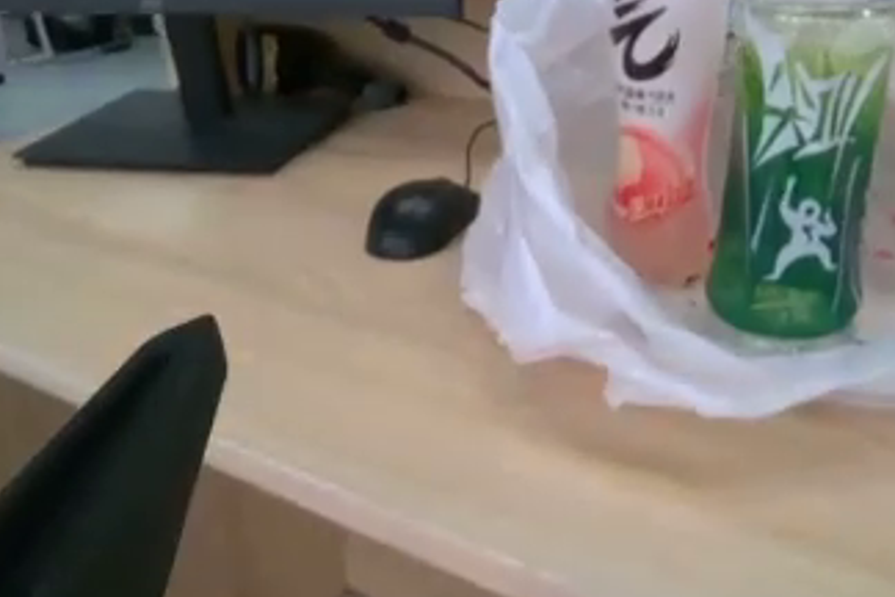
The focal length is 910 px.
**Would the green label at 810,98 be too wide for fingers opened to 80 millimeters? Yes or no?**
no

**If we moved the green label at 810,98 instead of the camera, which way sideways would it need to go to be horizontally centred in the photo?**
left

